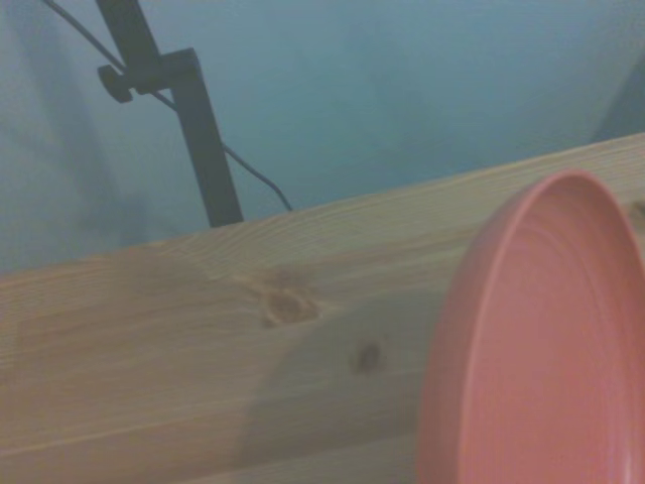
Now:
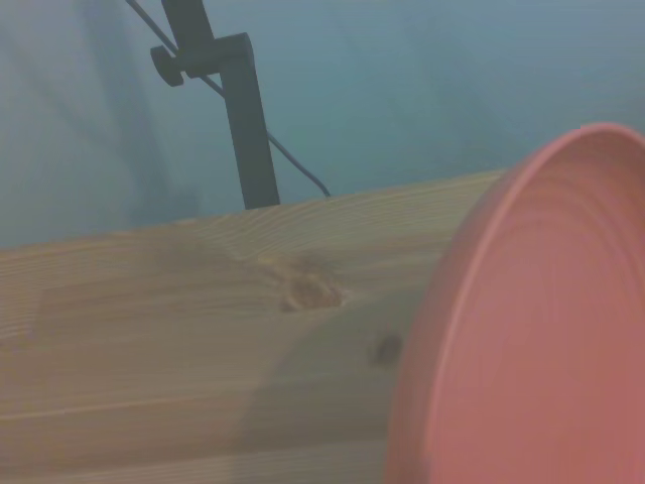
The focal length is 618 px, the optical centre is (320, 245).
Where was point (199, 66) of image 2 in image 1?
[148, 82]
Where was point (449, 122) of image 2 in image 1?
[392, 113]
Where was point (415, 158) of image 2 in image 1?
[361, 149]
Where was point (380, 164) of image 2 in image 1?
[328, 157]
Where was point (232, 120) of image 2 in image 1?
[188, 137]
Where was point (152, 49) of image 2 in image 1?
[99, 68]
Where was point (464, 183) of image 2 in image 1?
[422, 187]
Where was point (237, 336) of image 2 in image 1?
[221, 356]
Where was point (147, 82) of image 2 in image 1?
[87, 93]
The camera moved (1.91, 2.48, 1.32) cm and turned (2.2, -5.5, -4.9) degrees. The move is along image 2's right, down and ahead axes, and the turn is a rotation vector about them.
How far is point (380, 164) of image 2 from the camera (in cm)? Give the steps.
Same point in image 1: (328, 157)
Lens distortion: small
Without the rotation = (328, 157) rotated by (-2.2, 5.5, 4.9) degrees = (394, 184)
Shift in y = 184 - 164 = 20 px
Pixels from centre = 184 - 245 = -61 px
Depth = (focal length × move down - pixels from centre × move ahead) / shift = (618 × 2.48 - (-61) × 1.32) / 20 = (1532.64 - (-80.52)) / 20 = 1613.16 / 20 = 80.7 cm
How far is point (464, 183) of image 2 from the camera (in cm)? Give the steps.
Same point in image 1: (422, 187)
Lens distortion: small
Without the rotation = (422, 187) rotated by (-2.2, 5.5, 4.9) degrees = (487, 222)
Shift in y = 222 - 183 = 39 px
Pixels from centre = 222 - 245 = -23 px
Depth = (focal length × move down - pixels from centre × move ahead) / shift = (618 × 2.48 - (-23) × 1.32) / 39 = (1532.64 - (-30.36)) / 39 = 1563 / 39 = 40.1 cm
